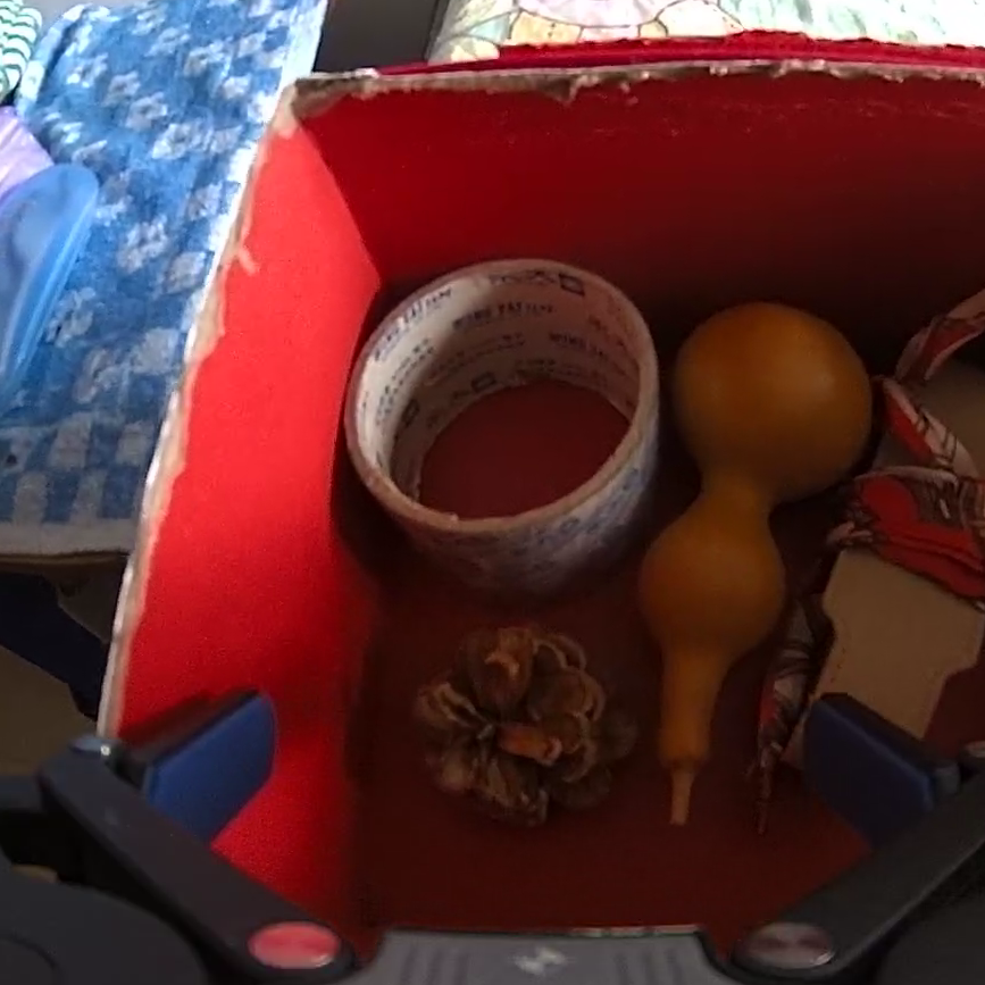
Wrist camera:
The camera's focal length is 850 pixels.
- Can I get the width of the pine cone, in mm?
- Approximately 46 mm
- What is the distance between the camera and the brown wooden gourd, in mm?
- Approximately 214 mm
